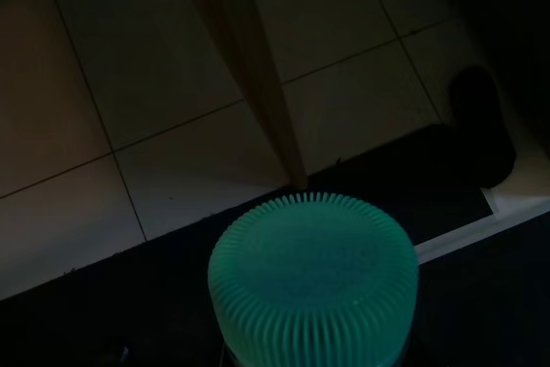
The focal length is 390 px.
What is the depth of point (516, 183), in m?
0.62
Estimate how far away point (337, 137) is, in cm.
64.8
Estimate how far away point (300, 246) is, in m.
0.07
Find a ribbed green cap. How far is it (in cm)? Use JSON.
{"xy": [313, 292], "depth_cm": 6.2}
